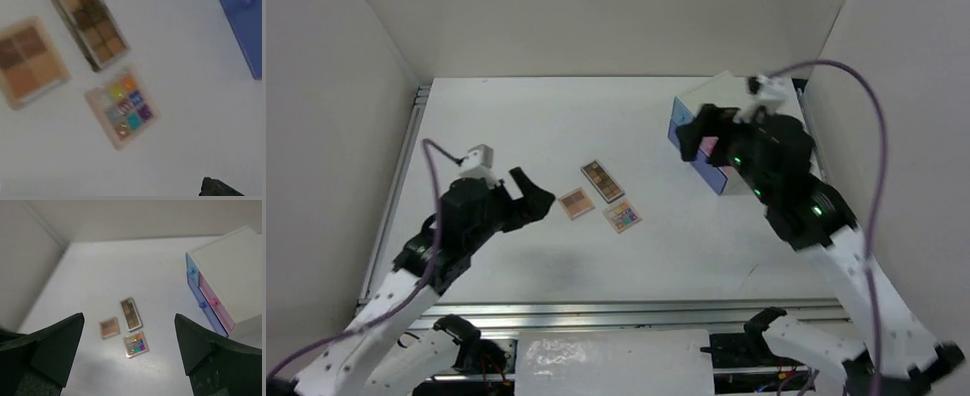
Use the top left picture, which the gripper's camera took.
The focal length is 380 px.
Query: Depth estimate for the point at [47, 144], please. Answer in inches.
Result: 14.1 inches
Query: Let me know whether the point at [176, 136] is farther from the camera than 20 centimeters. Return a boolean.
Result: true
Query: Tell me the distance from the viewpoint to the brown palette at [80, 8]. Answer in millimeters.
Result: 409 millimeters
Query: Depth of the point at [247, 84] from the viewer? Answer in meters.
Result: 0.574 meters
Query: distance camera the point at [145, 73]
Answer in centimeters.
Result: 45.2 centimeters
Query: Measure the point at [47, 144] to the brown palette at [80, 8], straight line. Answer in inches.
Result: 5.9 inches
